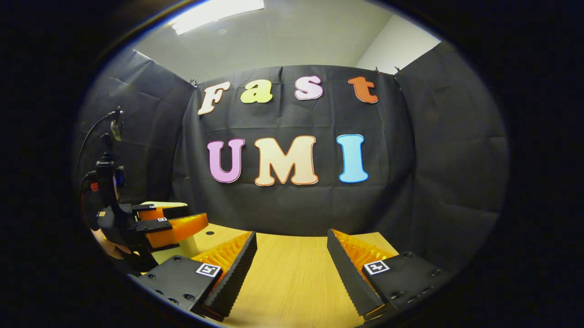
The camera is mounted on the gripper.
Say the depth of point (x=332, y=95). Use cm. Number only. 76.0
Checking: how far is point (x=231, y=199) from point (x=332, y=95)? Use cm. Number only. 94.3
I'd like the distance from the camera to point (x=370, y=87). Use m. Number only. 0.719
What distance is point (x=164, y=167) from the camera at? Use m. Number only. 0.870
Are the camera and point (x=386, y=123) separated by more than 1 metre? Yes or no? No
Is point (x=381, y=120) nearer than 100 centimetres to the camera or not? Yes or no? Yes
